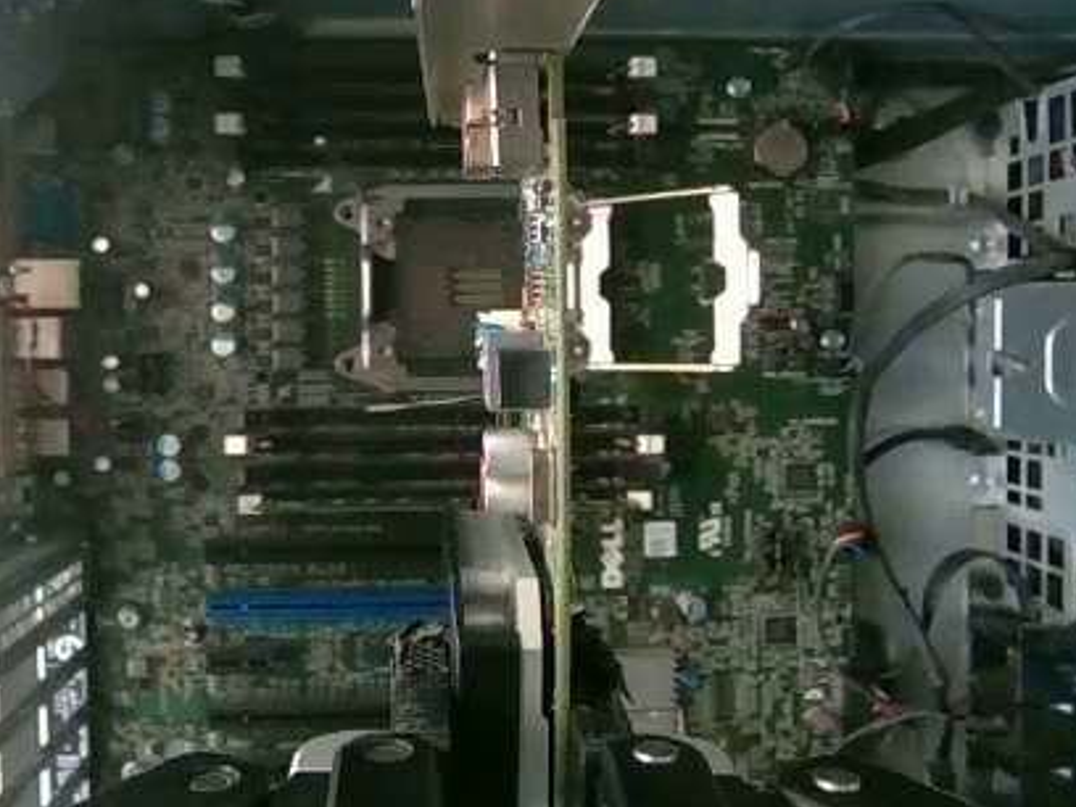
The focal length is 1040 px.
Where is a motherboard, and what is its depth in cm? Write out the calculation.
Position in the image: (257, 396)
Edge pixels: (31, 402), (846, 399)
Apparent size = √((846 − 31)² + (402 − 399)²) = 815 px
Real size ≈ 29.8 cm
Distance from the camera = focal length × real size / apparent size = 1040 × 29.8 / 815 = 38.0 cm
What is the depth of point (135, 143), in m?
0.380
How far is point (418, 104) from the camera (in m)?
0.382
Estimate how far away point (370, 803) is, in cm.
9.5
